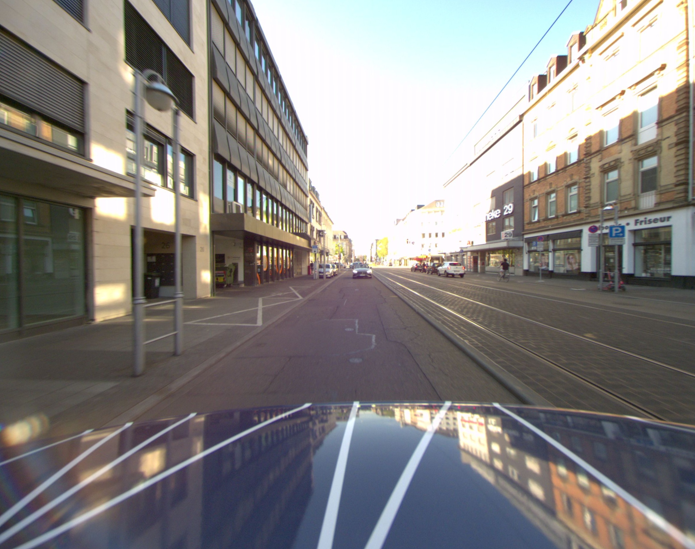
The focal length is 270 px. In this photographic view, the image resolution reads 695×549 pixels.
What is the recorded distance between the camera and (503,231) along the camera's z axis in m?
27.8

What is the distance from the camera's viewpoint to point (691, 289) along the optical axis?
12719mm

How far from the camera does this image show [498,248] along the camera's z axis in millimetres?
34789

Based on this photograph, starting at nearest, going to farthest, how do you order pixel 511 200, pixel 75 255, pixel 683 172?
pixel 75 255, pixel 683 172, pixel 511 200

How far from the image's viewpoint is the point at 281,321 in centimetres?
823

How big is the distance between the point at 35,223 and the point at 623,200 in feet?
87.5

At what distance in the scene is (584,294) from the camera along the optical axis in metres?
12.6

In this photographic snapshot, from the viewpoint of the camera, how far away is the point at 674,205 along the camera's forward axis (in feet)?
43.1

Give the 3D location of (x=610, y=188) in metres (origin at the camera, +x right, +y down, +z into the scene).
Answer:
(17.37, -5.70, 17.08)

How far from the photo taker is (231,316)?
8763 millimetres

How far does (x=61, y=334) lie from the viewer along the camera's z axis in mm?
6449

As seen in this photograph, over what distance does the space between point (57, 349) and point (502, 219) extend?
35030 mm

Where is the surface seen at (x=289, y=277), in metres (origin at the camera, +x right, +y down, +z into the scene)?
(-5.49, 0.22, 26.32)

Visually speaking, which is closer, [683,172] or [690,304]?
[690,304]

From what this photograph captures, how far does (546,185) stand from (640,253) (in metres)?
9.77

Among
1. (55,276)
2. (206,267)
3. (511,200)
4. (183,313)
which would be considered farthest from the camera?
(511,200)

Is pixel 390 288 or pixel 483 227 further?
pixel 483 227

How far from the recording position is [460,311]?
8100mm

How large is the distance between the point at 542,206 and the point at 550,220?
1785mm

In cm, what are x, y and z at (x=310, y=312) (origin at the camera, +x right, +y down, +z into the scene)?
(-125, 131, 953)

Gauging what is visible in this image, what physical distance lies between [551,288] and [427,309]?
38.1 ft

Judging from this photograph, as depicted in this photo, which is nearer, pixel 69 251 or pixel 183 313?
pixel 69 251

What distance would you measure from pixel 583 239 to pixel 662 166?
6380 millimetres
